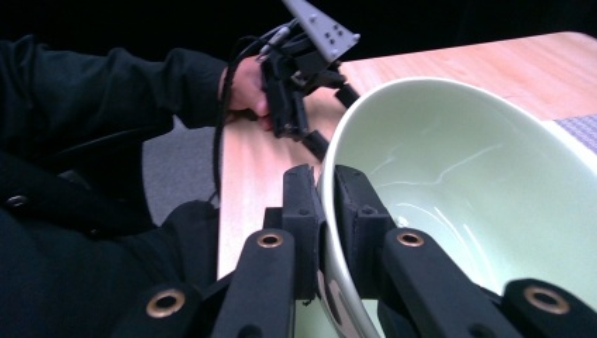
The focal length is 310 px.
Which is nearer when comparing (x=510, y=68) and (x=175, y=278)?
(x=175, y=278)

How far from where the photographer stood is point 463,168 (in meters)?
0.145

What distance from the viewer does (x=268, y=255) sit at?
6.1 centimetres

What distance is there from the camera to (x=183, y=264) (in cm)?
31.2

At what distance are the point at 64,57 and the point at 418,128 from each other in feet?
1.342

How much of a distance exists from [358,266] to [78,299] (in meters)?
0.229

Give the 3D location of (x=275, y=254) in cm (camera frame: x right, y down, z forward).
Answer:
(-0.5, 1.7, 6.2)

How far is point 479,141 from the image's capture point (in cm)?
13.4

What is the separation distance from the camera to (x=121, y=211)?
16.32 inches

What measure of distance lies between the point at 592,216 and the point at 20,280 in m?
0.292

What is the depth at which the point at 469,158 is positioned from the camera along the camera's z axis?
14.1 cm

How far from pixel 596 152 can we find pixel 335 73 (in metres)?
0.288

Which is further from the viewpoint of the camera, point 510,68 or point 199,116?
point 510,68

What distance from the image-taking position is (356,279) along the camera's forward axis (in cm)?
7.4

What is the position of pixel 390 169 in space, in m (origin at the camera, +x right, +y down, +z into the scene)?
(0.046, 0.000, 0.152)

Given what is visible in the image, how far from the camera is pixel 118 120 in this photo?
374mm

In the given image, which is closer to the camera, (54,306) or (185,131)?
(54,306)

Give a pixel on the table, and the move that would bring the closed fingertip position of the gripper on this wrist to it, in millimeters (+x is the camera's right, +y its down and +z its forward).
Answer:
(247, 185), offset (-62, 11, 209)

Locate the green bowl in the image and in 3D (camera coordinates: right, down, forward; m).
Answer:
(456, 211), at (0.079, 0.021, 0.152)
